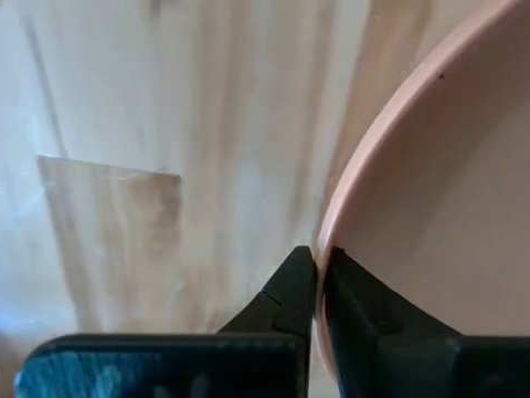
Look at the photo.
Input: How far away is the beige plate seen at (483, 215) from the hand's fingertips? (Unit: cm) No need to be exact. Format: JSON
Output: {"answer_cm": 5}
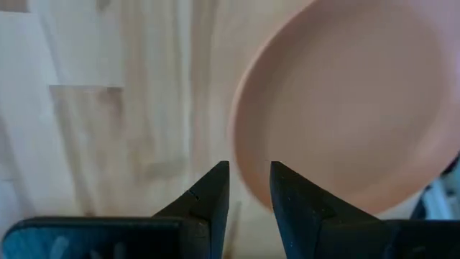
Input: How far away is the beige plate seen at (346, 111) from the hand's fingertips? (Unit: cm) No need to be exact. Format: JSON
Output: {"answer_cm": 12}
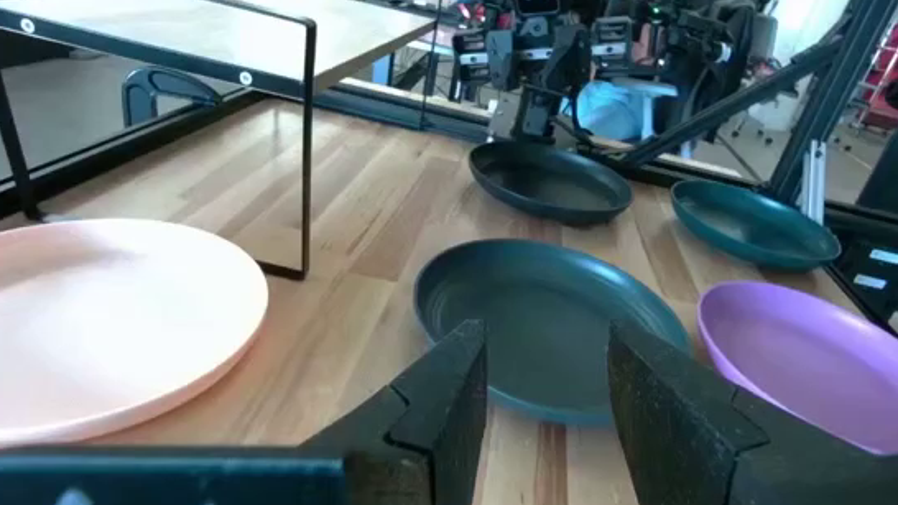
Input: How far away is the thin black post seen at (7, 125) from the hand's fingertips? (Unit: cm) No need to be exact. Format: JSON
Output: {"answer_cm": 43}
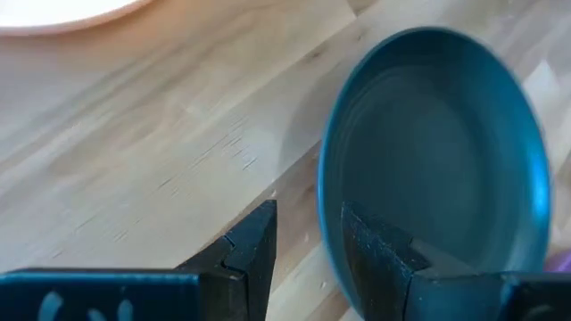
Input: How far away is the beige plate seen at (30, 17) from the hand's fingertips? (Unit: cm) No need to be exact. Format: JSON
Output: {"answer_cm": 13}
